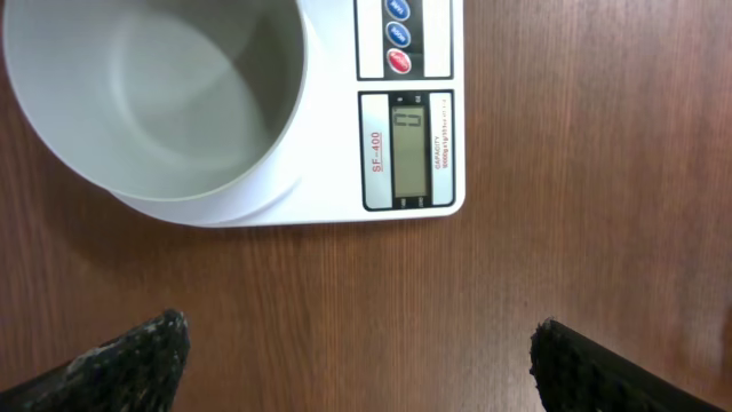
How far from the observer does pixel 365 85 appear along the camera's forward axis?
0.685 ft

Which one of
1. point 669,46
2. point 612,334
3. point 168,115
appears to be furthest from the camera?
point 612,334

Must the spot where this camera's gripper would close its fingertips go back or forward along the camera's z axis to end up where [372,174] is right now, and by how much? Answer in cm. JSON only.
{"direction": "forward", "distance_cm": 12.0}

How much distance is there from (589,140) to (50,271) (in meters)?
0.364

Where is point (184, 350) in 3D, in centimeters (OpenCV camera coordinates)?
(-4.8, 3.7, 9.6)

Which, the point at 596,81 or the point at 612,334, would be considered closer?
the point at 596,81

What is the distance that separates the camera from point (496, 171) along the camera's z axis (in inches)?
9.31

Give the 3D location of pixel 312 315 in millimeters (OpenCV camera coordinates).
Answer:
(-37, 72, 249)

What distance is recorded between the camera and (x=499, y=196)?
0.782 ft

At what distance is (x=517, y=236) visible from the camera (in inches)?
9.52

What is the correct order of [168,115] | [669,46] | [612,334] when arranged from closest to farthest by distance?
[168,115]
[669,46]
[612,334]

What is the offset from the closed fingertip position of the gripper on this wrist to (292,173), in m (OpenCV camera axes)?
(-0.040, -0.052, 0.108)

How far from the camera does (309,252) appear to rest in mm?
243

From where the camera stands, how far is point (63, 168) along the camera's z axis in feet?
0.778

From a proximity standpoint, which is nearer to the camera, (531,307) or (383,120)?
(383,120)

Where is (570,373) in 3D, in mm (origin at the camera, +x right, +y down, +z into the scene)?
(45, 37, 81)

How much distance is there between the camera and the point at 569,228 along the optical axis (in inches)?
9.50

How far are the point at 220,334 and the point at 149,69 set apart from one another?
0.170 metres

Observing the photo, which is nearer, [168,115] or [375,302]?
[168,115]

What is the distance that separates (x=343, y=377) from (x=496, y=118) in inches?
7.84

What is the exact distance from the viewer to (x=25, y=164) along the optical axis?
237 millimetres

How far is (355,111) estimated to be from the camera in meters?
0.210

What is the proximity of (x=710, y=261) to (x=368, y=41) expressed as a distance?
10.40 inches

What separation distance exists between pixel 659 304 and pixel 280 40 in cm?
28.9

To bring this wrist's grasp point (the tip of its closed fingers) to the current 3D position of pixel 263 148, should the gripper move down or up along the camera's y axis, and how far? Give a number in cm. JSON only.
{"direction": "up", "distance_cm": 6.3}

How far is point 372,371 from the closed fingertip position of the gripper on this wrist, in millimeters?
177

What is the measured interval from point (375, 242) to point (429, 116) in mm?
86
